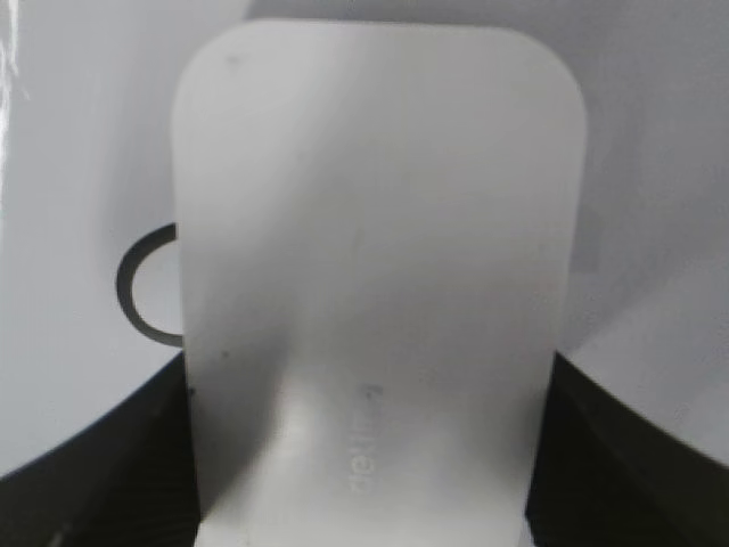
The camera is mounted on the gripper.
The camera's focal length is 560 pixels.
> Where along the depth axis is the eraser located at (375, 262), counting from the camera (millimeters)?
Its depth is about 84 mm.
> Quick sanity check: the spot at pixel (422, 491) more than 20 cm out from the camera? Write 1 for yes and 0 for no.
0
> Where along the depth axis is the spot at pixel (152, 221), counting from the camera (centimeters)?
Looks like 13.0 cm.
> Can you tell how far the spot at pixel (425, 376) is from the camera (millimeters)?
Around 89 mm.
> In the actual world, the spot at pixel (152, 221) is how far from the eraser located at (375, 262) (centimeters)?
Straight line: 6.9 cm.
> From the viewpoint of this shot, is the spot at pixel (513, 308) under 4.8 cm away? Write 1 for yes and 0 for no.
0
